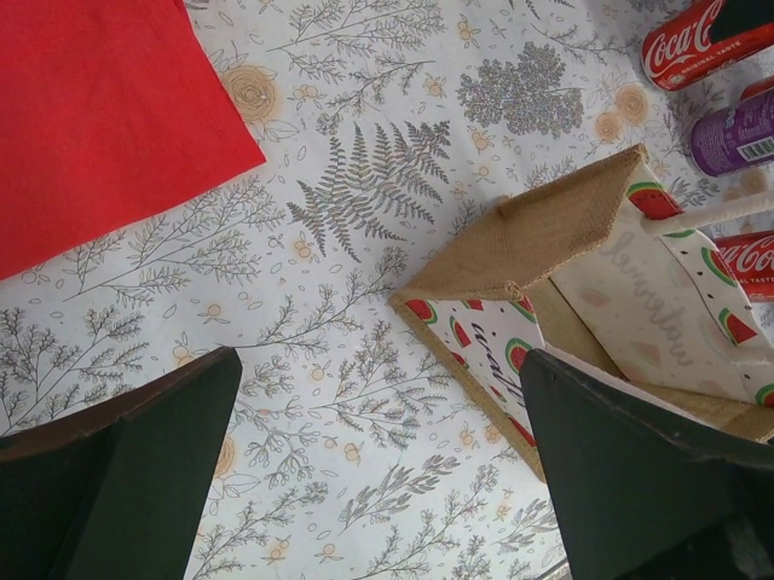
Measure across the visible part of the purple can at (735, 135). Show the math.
Actual size ≈ 6.0 cm
Opposite edges: (728, 107), (745, 168)
Size in pixels = sqrt((745 - 728)^2 + (168 - 107)^2) = 63 px
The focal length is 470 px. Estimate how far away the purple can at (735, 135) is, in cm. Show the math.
Distance = focal length * actual size / size in pixels = 470 * 6.0 / 63 = 44.8 cm
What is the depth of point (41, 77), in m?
0.295
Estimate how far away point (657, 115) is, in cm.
47.2
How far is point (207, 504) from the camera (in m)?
0.334
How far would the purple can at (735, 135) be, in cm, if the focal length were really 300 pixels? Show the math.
Distance = focal length * actual size / size in pixels = 300 * 6.0 / 63 = 28.6 cm
